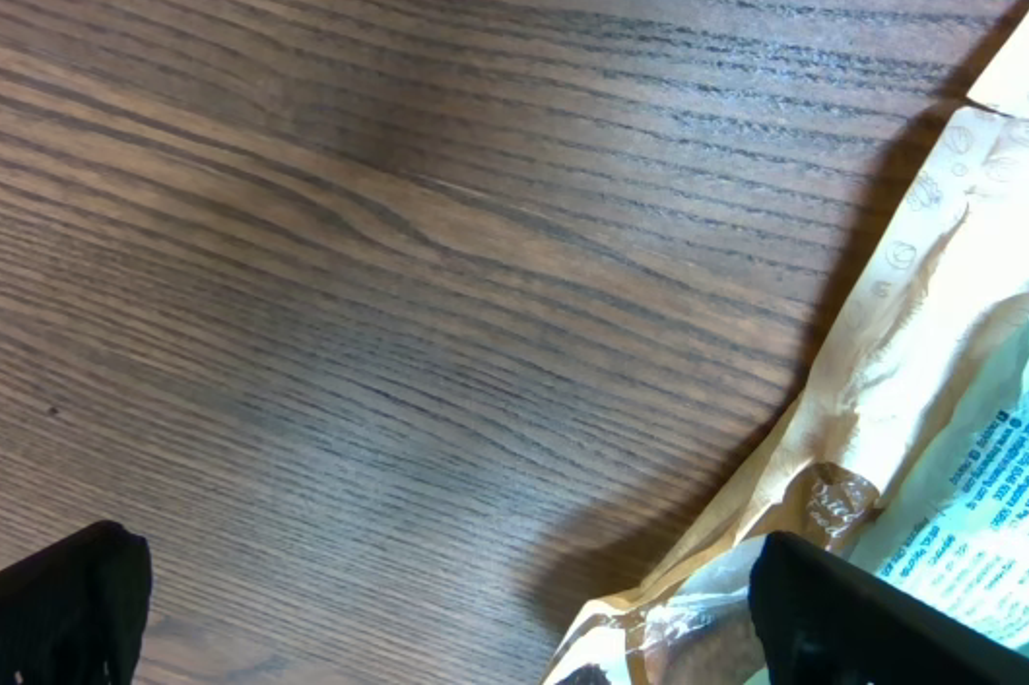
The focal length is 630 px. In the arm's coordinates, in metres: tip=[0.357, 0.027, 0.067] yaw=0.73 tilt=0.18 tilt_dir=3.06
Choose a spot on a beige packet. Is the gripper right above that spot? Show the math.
Beige packet: at (965, 266)
Going straight down, the gripper lands at: (476, 377)
Error right in the picture ~ 0.100 m
Error up in the picture ~ 0.035 m
Picture right, in the arm's axes = (cos(yaw), sin(yaw)) = (cos(0.73), sin(0.73)) = (0.745, 0.667)
Picture up, in the arm's axes = (-sin(yaw), cos(yaw)) = (-0.667, 0.745)
Move = error right * picture right + error up * picture up = 0.100 * (0.745, 0.667) + 0.035 * (-0.667, 0.745) = (0.051, 0.093) m
Target = tip + move = (0.357, 0.027) + (0.051, 0.093) = (0.408, 0.120) m
Length of the move = sqrt(0.051**2 + 0.093**2) = 0.106 m
Lined up (within 0.02 m)? 0.106 >= 0.02, so no
